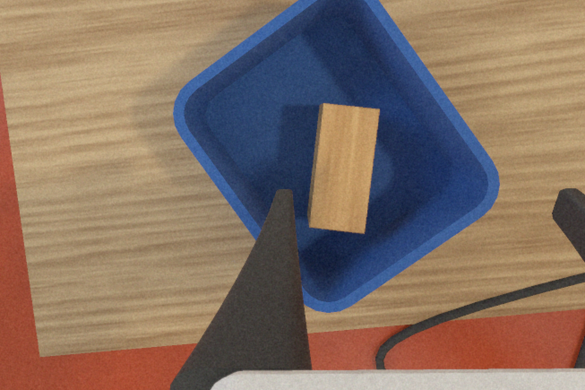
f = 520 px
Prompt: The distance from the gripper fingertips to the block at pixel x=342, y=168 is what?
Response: about 11.5 centimetres

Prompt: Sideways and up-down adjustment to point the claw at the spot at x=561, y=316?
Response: right 13.0 centimetres, down 15.1 centimetres

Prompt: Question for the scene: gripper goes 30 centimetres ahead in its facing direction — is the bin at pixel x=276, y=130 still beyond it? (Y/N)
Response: N

